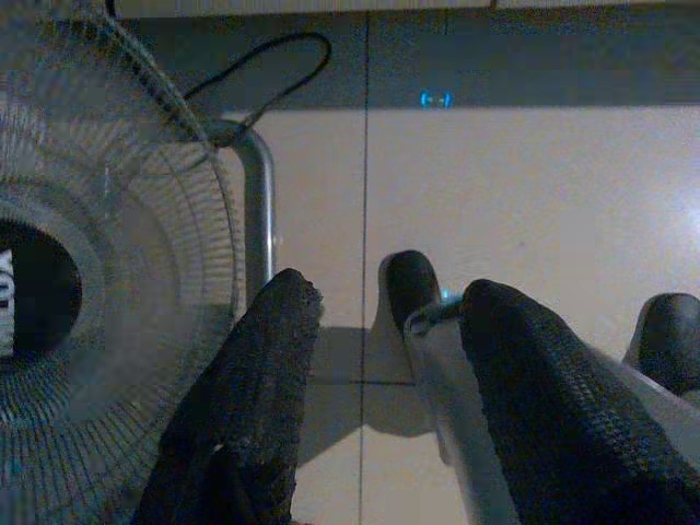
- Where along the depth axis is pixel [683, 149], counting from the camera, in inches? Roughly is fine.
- 23 in.
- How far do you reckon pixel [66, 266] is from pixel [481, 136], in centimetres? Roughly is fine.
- 51 cm.
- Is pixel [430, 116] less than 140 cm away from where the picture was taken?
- Yep.
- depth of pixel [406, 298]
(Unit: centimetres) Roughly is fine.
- 60 cm.
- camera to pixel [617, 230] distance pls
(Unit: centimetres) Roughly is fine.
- 58 cm.
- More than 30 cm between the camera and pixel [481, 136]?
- Yep.
